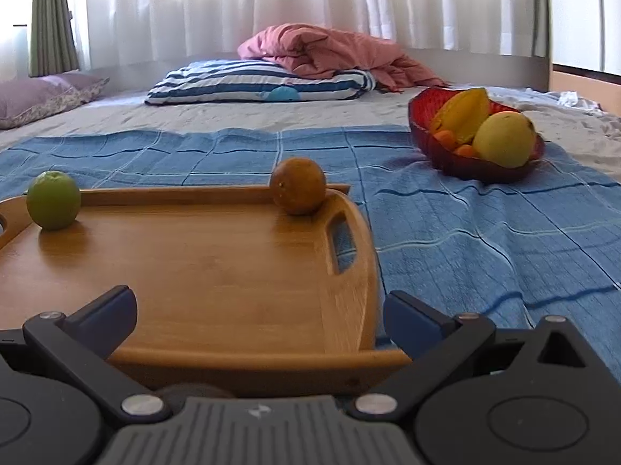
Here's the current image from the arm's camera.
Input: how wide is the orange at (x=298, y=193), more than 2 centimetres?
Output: Yes
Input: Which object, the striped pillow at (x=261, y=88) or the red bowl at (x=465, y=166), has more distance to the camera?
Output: The striped pillow
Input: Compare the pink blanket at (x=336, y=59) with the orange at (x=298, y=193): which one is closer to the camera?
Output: The orange
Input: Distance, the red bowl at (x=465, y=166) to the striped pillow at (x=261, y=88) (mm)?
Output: 787 millimetres
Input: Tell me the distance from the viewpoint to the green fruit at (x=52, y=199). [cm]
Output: 35.1 centimetres
